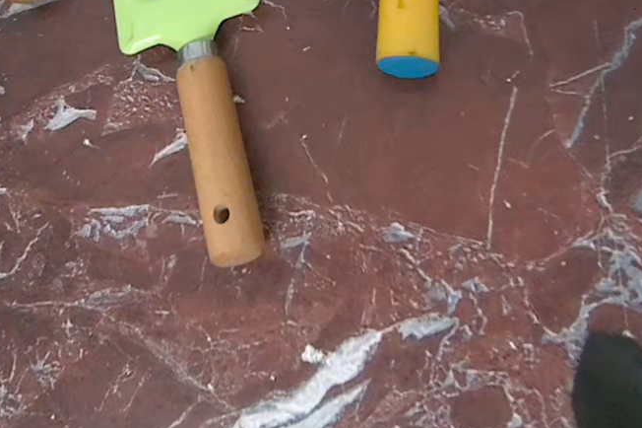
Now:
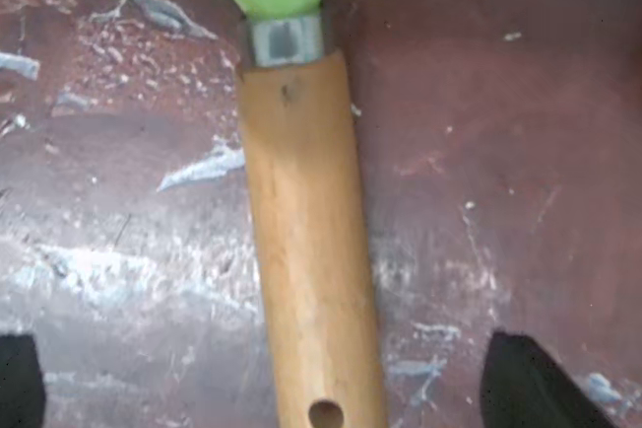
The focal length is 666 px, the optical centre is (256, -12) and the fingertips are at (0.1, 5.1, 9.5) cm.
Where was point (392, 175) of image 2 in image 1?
[263, 129]
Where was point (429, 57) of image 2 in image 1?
[271, 67]
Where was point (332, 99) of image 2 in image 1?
[215, 70]
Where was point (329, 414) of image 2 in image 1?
[223, 214]
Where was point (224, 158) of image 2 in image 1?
[182, 139]
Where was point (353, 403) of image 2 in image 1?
[234, 205]
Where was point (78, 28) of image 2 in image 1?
[113, 90]
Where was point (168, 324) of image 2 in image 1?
[160, 243]
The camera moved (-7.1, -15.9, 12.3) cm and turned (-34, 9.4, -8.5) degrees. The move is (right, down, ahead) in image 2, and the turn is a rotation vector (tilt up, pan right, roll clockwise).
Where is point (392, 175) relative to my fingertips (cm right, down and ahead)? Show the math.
Match in image 1: (263, 129)
Lens distortion: small
Corrected for the turn = (263, 129) rotated by (34, -9.4, 8.5) degrees = (156, -292)
Parallax in y = -292 − 175 = -467 px
Pixels from centre = -292 − (-12) = -280 px
Depth = (focal length × move down − pixels from centre × move ahead) ÷ parallax = (666 × (-15.9) − (-280) × 12.3) ÷ (-467) = (-10589.4 − (-3444)) ÷ (-467) = -7145.4 ÷ (-467) = 15.3 cm
Right of the camera ≈ 3.1 cm
Down from the camera ≈ 4.0 cm
Offset = (right, down, depth) − fingertips = (3.1, 4.0, 15.3) − (0.1, 5.1, 9.5) = (3.0, -1.1, 5.8) cm
Between the fingers? no
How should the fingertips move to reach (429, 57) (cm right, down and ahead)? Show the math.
Match in image 1: (271, 67)
Lens distortion: small
Corrected for the turn = (271, 67) rotated by (34, -9.4, 8.5) degrees = (173, -363)
Parallax in y = -363 − 57 = -420 px
Pixels from centre = -363 − (-12) = -351 px
Depth = (focal length × move down − pixels from centre × move ahead) ÷ parallax = (666 × (-15.9) − (-351) × 12.3) ÷ (-420) = (-10589.4 − (-4317.3)) ÷ (-420) = -6272.1 ÷ (-420) = 14.9 cm
Right of the camera ≈ 3.9 cm
Down from the camera ≈ 1.4 cm
Offset = (right, down, depth) − fingertips = (3.9, 1.4, 14.9) − (0.1, 5.1, 9.5) = (3.8, -3.7, 5.4) cm
Between the fingers? no
